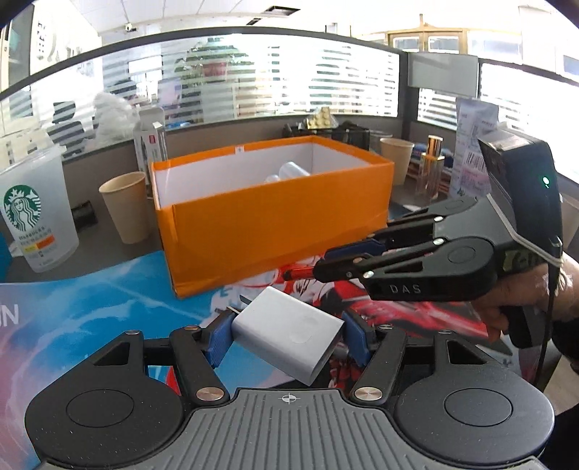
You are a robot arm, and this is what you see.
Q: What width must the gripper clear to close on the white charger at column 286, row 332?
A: 3.6cm.
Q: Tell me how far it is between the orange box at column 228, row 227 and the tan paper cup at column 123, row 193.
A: 18.9cm.
